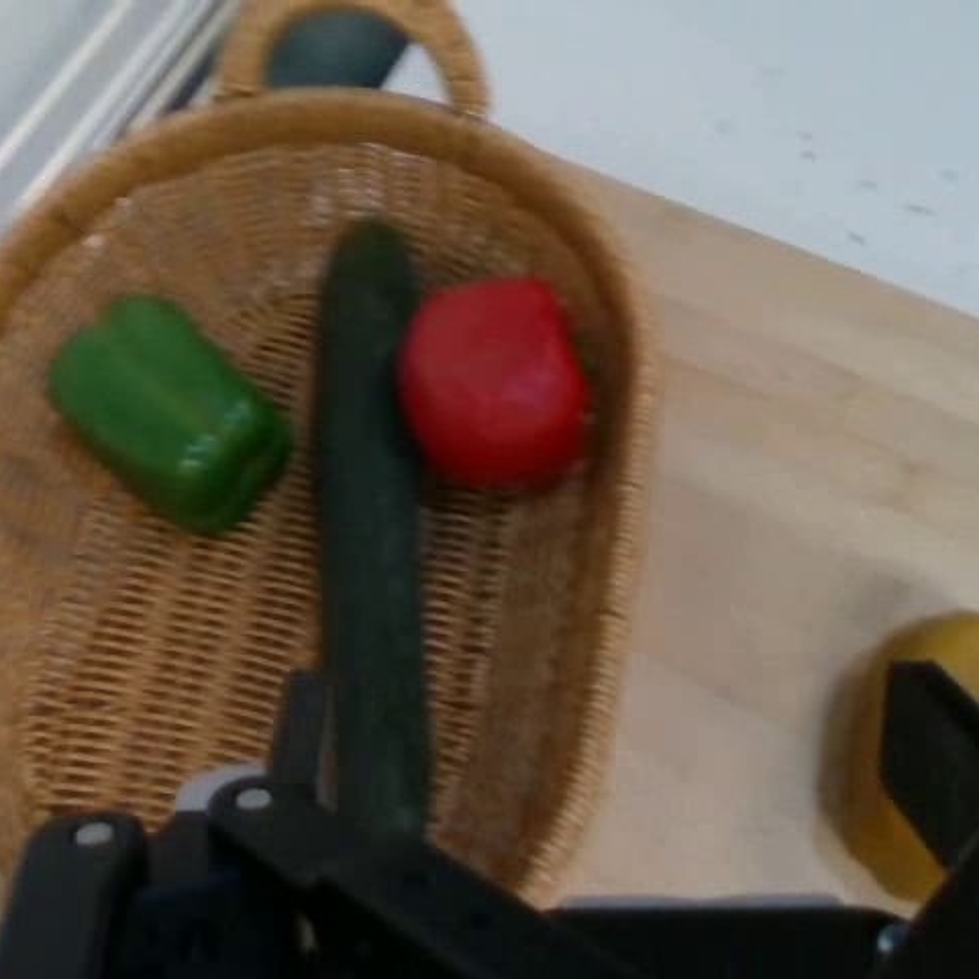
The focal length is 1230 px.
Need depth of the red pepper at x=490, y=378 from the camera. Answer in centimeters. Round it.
42 cm

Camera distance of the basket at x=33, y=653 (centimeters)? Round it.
47 cm

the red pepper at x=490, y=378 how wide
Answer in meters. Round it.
0.06 m

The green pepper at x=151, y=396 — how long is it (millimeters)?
89 mm

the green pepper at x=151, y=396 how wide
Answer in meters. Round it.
0.06 m

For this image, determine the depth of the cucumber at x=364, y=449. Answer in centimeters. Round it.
44 cm

